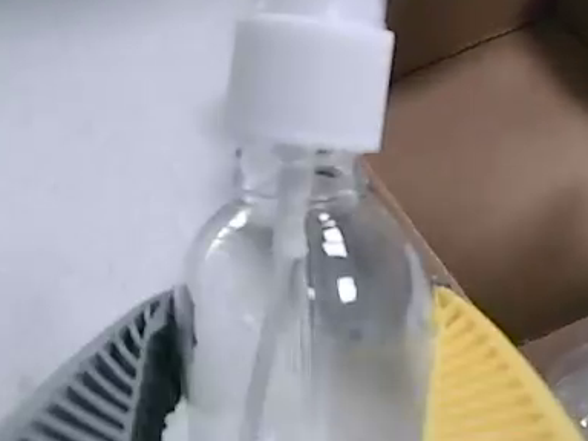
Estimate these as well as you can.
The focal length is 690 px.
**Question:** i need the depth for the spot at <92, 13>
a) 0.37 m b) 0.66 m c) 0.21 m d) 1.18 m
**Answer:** a

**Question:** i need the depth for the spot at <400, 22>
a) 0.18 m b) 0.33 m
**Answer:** b

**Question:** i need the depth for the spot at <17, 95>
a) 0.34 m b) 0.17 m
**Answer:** a

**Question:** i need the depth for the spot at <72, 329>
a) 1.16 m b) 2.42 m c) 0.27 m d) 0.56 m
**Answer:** c

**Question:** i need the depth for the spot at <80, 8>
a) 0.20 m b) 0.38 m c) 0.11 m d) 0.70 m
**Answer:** b

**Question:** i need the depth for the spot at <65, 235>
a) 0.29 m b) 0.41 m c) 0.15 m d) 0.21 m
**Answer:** a

